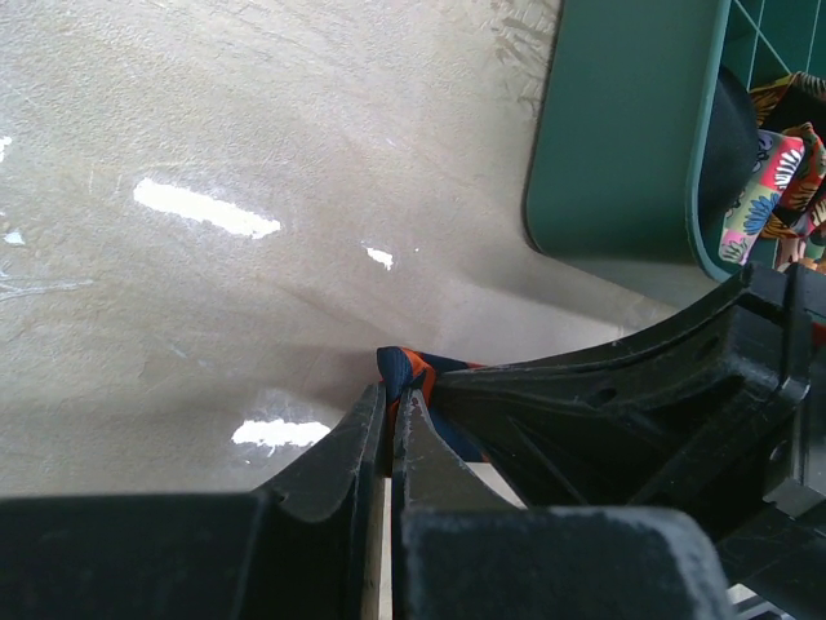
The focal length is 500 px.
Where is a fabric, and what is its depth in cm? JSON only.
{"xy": [778, 151], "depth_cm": 20.6}
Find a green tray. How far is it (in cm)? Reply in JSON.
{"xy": [624, 125], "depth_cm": 19.1}
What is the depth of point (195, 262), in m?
0.154
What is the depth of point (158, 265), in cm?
14.7
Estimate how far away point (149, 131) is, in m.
0.143
